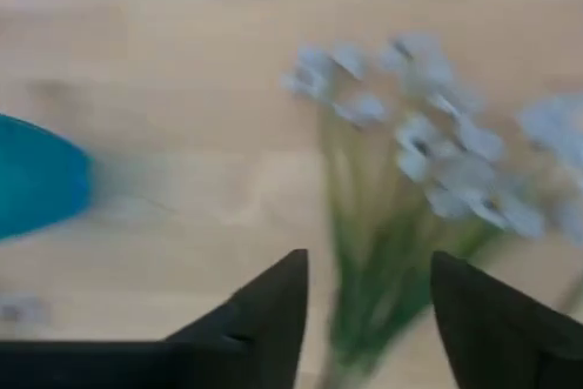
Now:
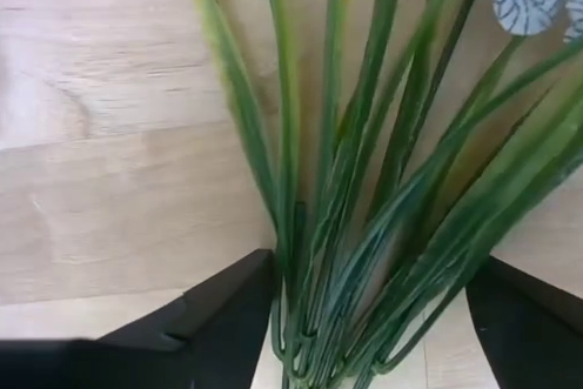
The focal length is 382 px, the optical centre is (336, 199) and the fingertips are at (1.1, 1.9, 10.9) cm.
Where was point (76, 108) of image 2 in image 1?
[271, 214]
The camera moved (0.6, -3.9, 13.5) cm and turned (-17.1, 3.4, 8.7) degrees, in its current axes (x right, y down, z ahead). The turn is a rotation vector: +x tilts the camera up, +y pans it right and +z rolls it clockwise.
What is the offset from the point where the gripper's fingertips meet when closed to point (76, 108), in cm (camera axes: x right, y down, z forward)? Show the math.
In image 1: (271, 214)
Lens distortion: small
With the camera's turn undone = (271, 214) rotated by (17.1, -3.4, -8.7) degrees = (239, 110)
Disparity in x = 239 - 76 = 163 px
Pixels from centre = 239 - 336 = -97 px
Depth = (focal length × move right - pixels from centre × move ahead) / disparity = (382 × 0.6 - (-97) × 13.5) / 163 = (229.2 - (-1309.5)) / 163 = 1538.7 / 163 = 9.4 cm
Right of the camera = (x - centre x) × depth / focal length = (76 - 336) × 9.4 / 382 = -6.4 cm
Down from the camera = (y - centre y) × depth / focal length = (108 - 199) × 9.4 / 382 = -2.2 cm
From the fingertips = (right, down, depth) - fingertips = (-6.4, -2.2, 9.4) - (1.1, 1.9, 10.9) = (-7.5, -4.1, -1.5) cm
Between the fingers? no
